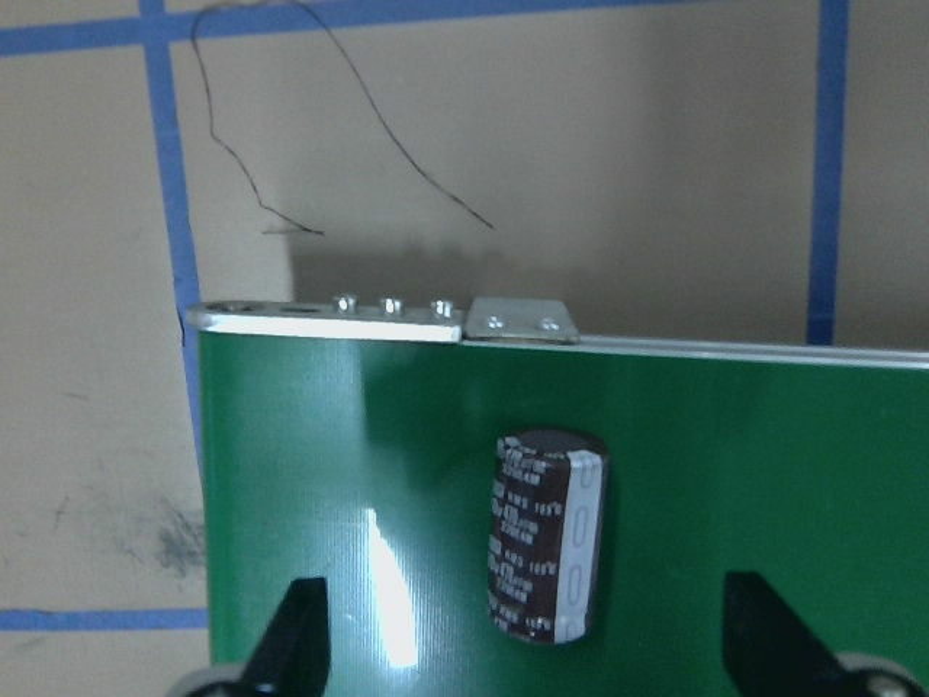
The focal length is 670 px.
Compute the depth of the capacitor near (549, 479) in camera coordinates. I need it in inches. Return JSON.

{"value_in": 7}

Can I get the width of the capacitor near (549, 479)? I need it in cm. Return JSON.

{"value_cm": 3}

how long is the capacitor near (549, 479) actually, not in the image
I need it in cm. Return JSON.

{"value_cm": 6}

